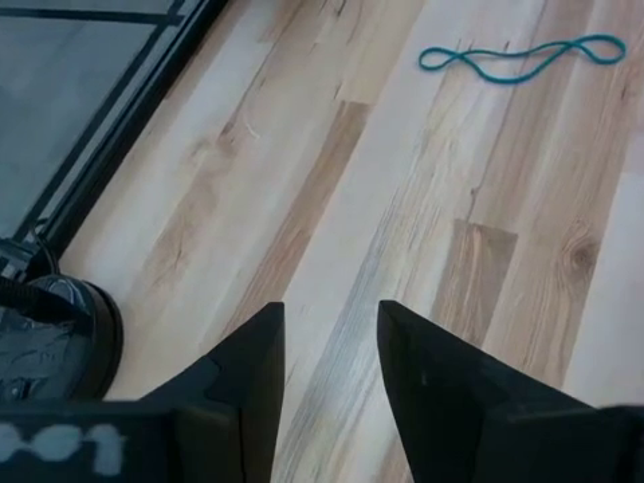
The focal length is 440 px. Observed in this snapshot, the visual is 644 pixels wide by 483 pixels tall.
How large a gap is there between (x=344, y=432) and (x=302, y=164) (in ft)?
0.67

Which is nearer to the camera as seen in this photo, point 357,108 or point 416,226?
point 416,226

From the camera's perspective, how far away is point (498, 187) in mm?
299

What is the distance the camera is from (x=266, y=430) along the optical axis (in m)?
0.08

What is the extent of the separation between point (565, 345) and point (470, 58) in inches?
9.12

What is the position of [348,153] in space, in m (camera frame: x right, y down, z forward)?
(0.020, -0.069, 0.346)

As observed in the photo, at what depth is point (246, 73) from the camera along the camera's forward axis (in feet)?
1.39

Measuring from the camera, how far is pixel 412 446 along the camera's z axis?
0.09 metres

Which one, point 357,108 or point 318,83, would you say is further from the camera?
point 318,83

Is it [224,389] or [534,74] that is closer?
[224,389]

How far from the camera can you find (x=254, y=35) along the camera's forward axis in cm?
44.7

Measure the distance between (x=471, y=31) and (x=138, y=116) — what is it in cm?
31.9

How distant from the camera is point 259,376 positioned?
0.07 meters

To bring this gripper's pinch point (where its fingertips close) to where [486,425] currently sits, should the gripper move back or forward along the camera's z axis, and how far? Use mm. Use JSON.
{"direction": "back", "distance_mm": 50}

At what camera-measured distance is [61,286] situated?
332 millimetres

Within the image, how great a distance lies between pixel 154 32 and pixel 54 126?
0.68 meters

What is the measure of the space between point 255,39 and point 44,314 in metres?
0.33

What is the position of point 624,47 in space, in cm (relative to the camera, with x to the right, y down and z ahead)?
(21.4, -13.8, 32.0)

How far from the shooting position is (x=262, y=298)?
30.9cm

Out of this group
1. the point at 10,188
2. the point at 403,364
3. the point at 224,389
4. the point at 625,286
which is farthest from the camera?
the point at 10,188

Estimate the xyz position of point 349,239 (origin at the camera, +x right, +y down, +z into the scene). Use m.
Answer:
(0.019, -0.001, 0.312)

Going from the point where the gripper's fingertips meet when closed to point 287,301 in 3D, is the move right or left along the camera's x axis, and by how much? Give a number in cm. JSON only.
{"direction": "left", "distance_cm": 2.7}

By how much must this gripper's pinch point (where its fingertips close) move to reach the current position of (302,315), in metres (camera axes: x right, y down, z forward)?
(-0.017, 0.030, 0.185)

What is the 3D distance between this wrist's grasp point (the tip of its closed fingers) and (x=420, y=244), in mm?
196

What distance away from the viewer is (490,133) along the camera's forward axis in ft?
1.05

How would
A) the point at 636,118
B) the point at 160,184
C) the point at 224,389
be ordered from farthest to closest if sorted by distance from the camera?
the point at 160,184
the point at 636,118
the point at 224,389

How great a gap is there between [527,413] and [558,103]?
0.32 metres
